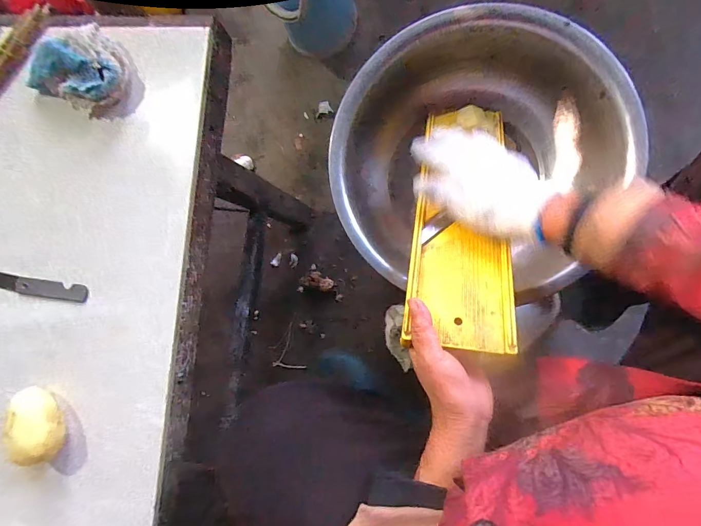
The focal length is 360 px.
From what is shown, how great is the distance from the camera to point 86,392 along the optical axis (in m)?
0.399

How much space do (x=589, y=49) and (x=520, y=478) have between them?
43.1 centimetres

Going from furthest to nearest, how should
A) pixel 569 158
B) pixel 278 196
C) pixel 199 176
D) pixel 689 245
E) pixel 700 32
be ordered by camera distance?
1. pixel 700 32
2. pixel 278 196
3. pixel 569 158
4. pixel 199 176
5. pixel 689 245

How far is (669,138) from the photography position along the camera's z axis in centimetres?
74.3

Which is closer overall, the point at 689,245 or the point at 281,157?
the point at 689,245

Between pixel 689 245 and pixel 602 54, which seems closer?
pixel 689 245

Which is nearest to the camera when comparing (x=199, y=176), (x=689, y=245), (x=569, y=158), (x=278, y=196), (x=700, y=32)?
(x=689, y=245)

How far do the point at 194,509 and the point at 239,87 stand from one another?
2.608 ft

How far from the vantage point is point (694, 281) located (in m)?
0.266

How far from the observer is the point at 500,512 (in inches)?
9.09

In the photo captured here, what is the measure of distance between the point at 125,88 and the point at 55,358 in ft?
1.015

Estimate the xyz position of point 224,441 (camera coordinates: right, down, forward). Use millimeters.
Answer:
(-196, 278, 566)

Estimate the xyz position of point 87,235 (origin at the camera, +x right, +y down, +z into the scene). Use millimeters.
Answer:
(-308, -33, 425)

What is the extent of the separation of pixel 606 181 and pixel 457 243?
20.1 cm

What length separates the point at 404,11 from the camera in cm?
80.1

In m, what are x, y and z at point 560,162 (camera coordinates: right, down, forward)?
(0.283, -0.135, 0.488)

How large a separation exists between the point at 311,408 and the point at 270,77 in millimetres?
723

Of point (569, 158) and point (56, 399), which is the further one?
point (569, 158)

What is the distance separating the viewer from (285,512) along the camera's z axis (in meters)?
0.656

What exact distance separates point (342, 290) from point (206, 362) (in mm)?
325

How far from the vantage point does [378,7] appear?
0.787m

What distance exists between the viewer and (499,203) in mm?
356

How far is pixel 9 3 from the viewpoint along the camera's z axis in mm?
670
